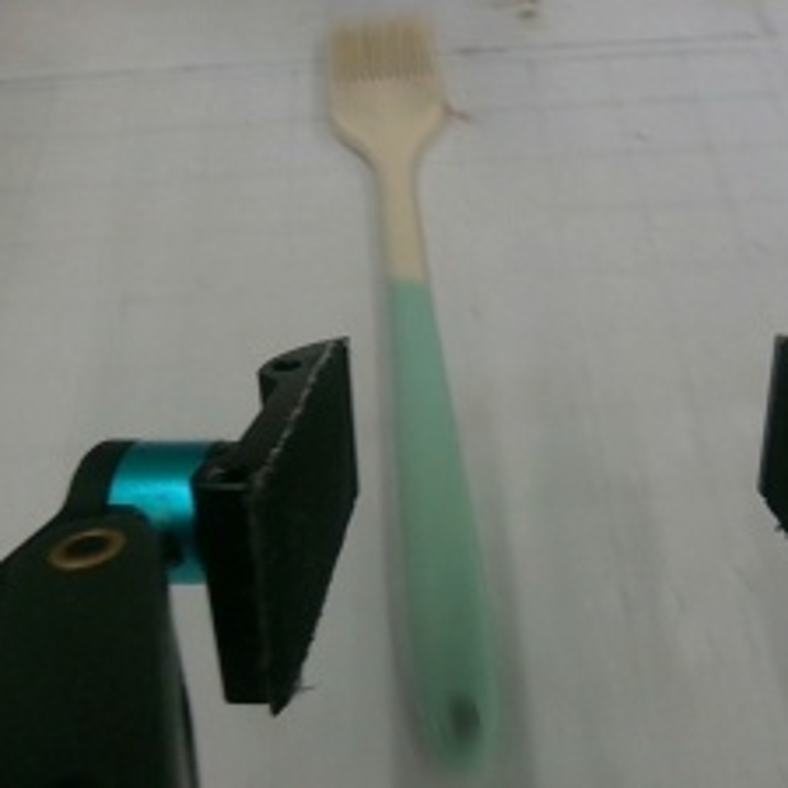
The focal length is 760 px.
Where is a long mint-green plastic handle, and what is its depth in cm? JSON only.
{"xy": [450, 628], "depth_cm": 14.7}
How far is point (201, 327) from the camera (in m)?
0.18
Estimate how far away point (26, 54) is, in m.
0.23
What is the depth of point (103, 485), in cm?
7.5
